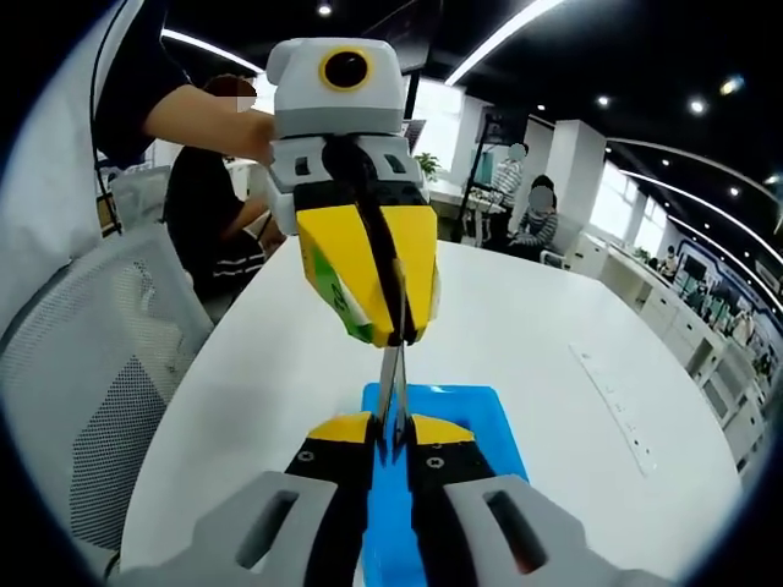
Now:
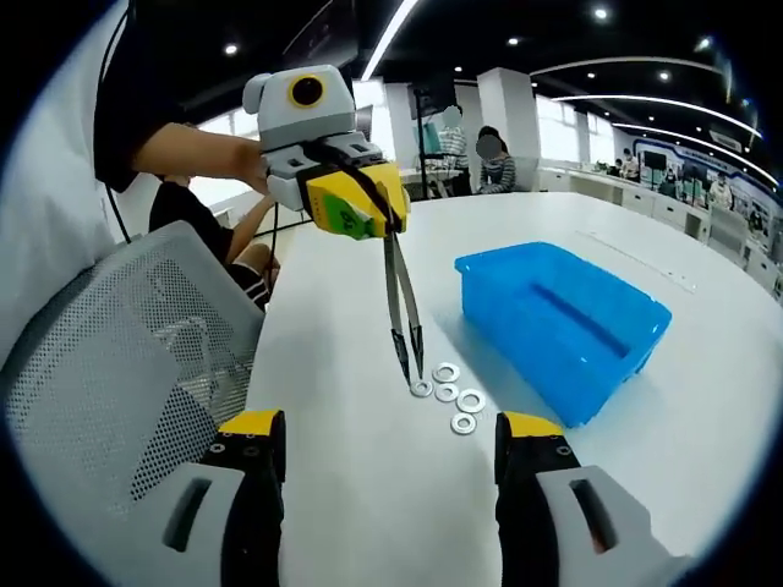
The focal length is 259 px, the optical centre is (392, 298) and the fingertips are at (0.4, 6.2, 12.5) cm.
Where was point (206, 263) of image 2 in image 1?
[168, 268]
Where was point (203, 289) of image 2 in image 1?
[160, 294]
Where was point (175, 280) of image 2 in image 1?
[136, 282]
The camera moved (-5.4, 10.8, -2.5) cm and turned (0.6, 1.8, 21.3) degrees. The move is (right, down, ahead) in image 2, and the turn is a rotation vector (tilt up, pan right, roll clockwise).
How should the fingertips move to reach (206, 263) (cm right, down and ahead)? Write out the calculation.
In image 1: (168, 268)
Lens distortion: too large to triangulate
Estimated depth ≈ 23.4 cm
Right of the camera ≈ -21.0 cm
Down from the camera ≈ -4.0 cm
Offset = (right, down, depth) − fingertips = (-21.0, -4.0, 23.4) − (0.4, 6.2, 12.5) = (-21.4, -10.2, 10.9) cm
Between the fingers? no
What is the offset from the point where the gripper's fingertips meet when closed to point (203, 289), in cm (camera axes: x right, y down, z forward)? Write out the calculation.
In image 1: (160, 294)
Lens distortion: too large to triangulate
Estimated depth ≈ 23.0 cm
Right of the camera ≈ -20.8 cm
Down from the camera ≈ -1.1 cm
Offset = (right, down, depth) − fingertips = (-20.8, -1.1, 23.0) − (0.4, 6.2, 12.5) = (-21.2, -7.3, 10.5) cm
Between the fingers? no
